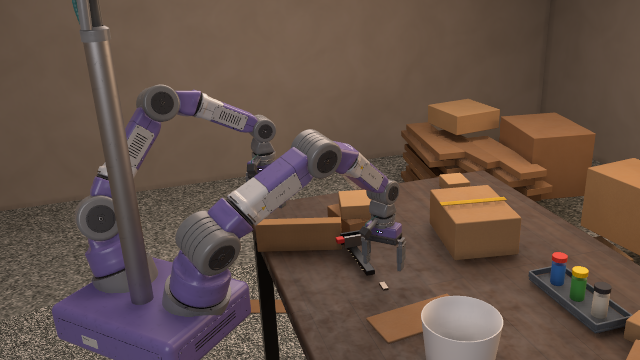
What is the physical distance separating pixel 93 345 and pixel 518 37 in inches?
183.90

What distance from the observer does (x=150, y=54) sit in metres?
4.334

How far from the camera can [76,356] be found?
2.754m

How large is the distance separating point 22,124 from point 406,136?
276.4 centimetres

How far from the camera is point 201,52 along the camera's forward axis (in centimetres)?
443.1

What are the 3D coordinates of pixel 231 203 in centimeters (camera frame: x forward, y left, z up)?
(131.8, 19.6, -5.2)

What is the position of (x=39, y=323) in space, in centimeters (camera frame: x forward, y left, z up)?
(301.8, 142.5, -72.9)

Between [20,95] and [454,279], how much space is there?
3.597 metres

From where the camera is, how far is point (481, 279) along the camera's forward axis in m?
1.754

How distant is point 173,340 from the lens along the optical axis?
1264 mm

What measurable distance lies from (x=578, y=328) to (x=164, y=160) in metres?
3.670

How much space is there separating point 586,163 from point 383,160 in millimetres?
1838

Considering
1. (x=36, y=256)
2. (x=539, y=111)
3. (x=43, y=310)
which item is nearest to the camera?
(x=43, y=310)

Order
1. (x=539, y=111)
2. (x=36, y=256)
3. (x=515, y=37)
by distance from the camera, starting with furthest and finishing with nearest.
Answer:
(x=539, y=111) > (x=515, y=37) > (x=36, y=256)

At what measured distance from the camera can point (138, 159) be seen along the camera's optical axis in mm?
1495

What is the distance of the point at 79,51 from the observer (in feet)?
13.757

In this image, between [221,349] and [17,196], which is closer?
[221,349]

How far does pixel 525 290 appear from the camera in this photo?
5.541 feet

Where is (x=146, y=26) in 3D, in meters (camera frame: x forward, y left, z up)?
(4.262, 1.244, 1.101)

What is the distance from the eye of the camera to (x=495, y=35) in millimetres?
5068

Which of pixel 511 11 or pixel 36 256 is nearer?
pixel 36 256

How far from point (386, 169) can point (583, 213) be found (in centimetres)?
181.7

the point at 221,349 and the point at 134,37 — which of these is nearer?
the point at 221,349
